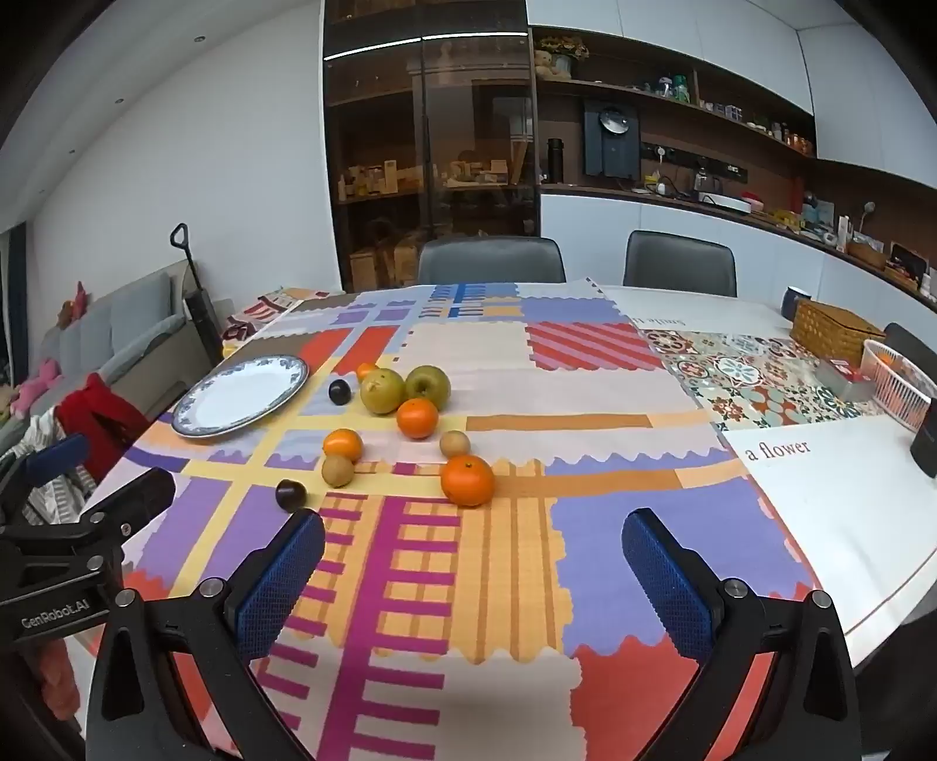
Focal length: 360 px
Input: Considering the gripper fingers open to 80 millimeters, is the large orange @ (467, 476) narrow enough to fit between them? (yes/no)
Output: yes
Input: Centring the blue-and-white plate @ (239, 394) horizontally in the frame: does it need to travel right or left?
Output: right
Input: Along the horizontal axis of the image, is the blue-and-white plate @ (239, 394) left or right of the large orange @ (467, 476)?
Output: left
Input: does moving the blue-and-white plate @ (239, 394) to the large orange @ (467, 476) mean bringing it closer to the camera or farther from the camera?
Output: closer
